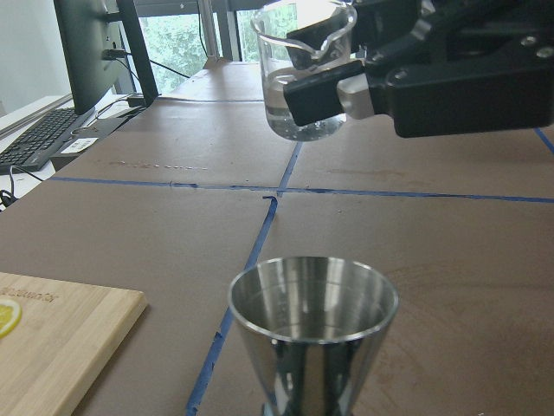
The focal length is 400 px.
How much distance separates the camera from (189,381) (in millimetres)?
327

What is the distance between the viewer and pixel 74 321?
14.47 inches

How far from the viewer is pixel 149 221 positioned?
1.756 ft

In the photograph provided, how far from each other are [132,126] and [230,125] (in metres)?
0.21

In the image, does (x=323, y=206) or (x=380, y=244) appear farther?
(x=323, y=206)

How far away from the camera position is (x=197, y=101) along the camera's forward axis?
0.97 meters

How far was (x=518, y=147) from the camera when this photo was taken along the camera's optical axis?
0.63 meters

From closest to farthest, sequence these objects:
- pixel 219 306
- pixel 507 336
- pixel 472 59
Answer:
pixel 472 59 → pixel 507 336 → pixel 219 306

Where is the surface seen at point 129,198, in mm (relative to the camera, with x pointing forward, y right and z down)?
(592, -218, -17)

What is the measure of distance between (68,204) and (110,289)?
0.25 m

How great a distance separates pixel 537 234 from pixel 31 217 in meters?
0.65

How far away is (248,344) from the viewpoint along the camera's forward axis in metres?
0.18

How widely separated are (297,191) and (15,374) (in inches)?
14.97

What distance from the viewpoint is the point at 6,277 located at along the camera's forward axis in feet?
1.41

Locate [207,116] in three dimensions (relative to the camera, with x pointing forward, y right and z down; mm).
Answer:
(873, -152, -203)

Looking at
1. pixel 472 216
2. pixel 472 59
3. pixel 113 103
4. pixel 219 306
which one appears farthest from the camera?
pixel 113 103

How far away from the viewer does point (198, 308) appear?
395 mm

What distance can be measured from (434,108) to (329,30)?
73 millimetres

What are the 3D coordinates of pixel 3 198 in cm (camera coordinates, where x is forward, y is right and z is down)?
(66.6, -45.5, -1.9)

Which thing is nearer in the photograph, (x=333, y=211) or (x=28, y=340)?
(x=28, y=340)

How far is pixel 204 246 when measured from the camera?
48.0 cm

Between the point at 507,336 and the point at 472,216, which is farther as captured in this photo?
the point at 472,216

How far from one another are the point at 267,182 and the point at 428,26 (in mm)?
448
